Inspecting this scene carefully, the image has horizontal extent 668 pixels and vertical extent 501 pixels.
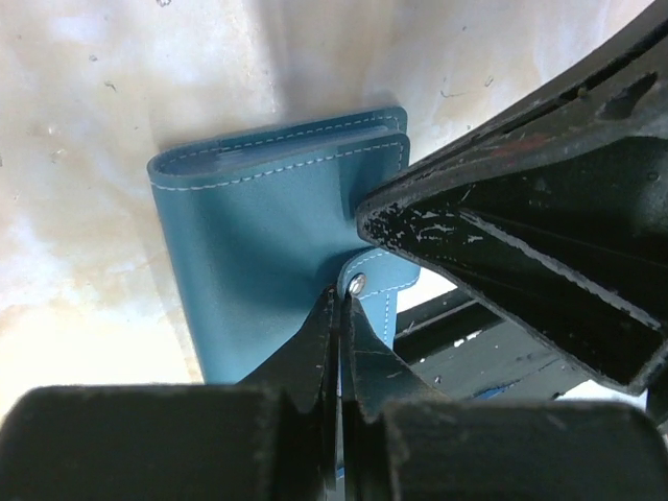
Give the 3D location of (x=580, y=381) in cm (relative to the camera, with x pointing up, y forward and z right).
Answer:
(-9.5, 32.3, 17.9)

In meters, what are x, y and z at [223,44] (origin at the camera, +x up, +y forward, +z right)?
(0.050, 0.110, -0.027)

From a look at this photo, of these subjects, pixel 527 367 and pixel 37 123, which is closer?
pixel 37 123

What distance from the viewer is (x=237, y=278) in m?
0.128

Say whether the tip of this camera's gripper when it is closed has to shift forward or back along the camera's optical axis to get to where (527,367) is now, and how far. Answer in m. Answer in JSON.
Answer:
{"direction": "forward", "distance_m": 0.130}

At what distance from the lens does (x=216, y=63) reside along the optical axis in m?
0.111

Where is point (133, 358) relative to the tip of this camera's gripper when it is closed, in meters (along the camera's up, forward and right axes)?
(-0.017, 0.002, -0.069)

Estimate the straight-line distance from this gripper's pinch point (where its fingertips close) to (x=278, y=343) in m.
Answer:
0.023

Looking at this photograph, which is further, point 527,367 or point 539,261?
point 527,367

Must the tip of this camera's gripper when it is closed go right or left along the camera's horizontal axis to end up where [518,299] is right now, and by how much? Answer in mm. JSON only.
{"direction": "right", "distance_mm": 45}

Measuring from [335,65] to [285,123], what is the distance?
2.1 cm

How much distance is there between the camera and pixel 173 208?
11.1 cm

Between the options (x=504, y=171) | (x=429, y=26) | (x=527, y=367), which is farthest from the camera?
(x=527, y=367)

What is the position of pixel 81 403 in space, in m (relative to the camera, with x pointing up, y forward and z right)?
(-0.011, 0.033, -0.018)

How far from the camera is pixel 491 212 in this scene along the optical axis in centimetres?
10.3

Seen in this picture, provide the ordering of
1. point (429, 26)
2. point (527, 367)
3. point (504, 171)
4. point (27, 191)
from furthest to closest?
point (527, 367)
point (429, 26)
point (27, 191)
point (504, 171)

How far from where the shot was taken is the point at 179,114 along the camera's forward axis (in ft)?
0.376

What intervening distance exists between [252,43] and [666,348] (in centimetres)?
11.3

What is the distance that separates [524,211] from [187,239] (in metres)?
0.082

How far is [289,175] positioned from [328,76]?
0.104ft

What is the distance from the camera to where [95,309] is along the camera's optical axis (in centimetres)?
13.5

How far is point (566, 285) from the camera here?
10.6 centimetres

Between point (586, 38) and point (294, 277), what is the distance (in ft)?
0.434

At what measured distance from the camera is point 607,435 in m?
0.031

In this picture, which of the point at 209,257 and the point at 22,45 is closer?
the point at 22,45

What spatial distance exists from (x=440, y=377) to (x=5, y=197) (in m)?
0.210

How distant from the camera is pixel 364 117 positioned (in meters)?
0.135
